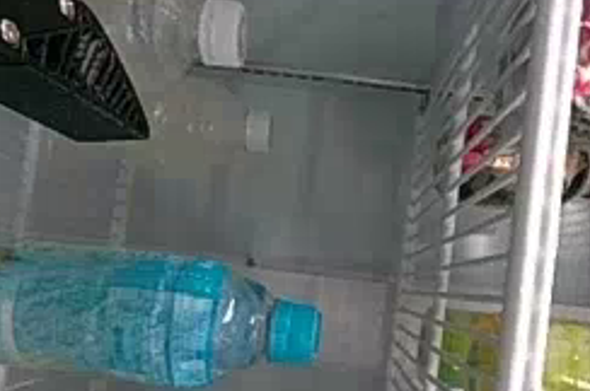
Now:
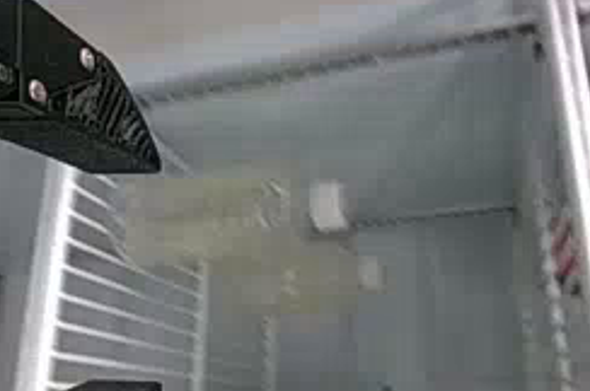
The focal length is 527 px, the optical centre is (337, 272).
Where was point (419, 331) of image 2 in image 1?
[297, 206]
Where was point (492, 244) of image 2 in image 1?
[392, 127]
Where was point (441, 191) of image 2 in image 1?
[354, 53]
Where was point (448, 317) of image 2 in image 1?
[330, 196]
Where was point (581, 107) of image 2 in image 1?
out of view
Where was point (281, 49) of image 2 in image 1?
out of view
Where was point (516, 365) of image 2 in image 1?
[387, 258]
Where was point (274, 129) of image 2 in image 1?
out of view
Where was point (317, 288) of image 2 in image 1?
[191, 137]
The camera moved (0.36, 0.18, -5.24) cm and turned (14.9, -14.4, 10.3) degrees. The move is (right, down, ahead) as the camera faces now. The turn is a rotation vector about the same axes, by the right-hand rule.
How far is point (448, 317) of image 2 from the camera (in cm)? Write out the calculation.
In image 1: (330, 196)
Lens distortion: small
Without the rotation = (330, 196) rotated by (-14.9, 14.4, -10.3) degrees = (463, 324)
Parallax in x = 463 − 448 = 15 px
Pixels from centre = 463 − 337 = 126 px
Depth = (focal length × move right − pixels from centre × move ahead) ÷ parallax = (527 × 0.36 − 126 × (-5.24)) ÷ 15 = (189.72 − (-660.24)) ÷ 15 = 849.96 ÷ 15 = 56.7 cm
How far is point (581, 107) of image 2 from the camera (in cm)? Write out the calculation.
In image 1: out of view, so can't triangulate
Depth ≈ 23.0 cm
